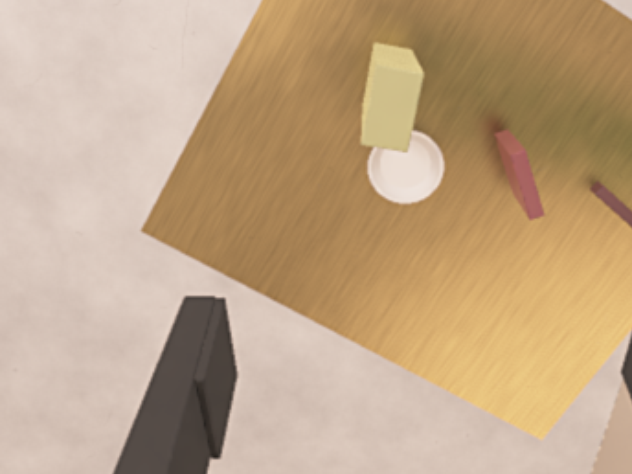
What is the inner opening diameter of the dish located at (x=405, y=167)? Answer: Roughly 49 mm
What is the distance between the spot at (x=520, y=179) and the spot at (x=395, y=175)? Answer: Roughly 97 mm
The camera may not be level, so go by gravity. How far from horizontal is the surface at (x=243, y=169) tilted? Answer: Roughly 0°
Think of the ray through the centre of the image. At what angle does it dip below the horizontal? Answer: Roughly 68°
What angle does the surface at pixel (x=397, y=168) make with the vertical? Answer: Roughly 90°
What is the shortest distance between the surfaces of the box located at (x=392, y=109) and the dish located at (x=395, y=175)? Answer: Roughly 11 mm
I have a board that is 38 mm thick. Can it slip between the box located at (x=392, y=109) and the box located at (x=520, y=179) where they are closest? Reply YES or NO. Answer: YES
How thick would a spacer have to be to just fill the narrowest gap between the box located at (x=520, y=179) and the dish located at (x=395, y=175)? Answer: Roughly 40 mm
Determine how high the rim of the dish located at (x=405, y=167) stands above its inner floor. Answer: Roughly 9 mm
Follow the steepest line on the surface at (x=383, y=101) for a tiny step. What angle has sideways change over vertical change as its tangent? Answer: Roughly 90°
